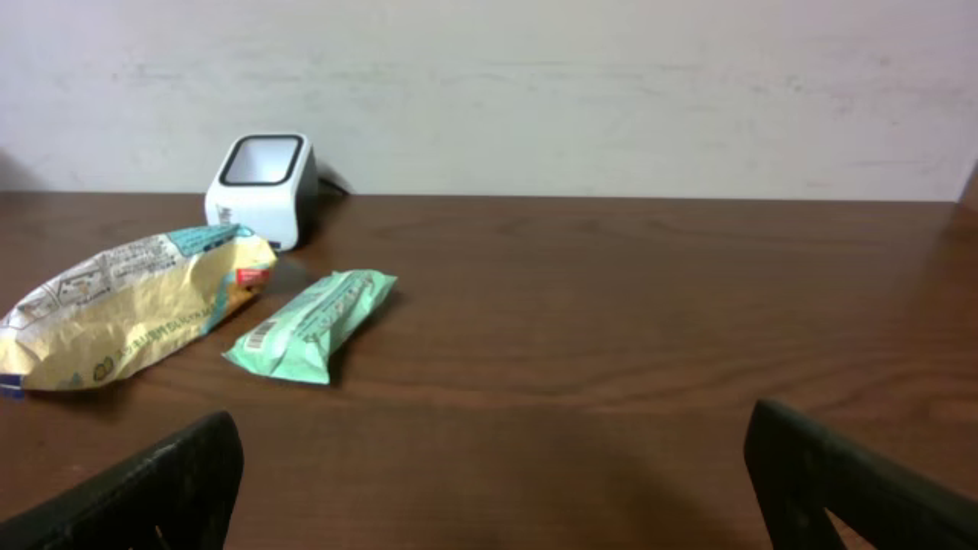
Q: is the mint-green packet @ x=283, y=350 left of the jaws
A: yep
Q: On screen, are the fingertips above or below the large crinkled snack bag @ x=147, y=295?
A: below
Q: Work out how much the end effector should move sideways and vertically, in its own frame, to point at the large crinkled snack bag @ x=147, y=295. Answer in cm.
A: left by 23.9 cm, down by 8.7 cm
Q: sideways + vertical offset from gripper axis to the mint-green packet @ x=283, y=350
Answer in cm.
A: left by 13.4 cm, down by 11.2 cm
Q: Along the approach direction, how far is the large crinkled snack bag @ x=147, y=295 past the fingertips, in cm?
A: 23.4 cm
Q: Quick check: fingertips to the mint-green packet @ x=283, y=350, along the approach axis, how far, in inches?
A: 8.0 in
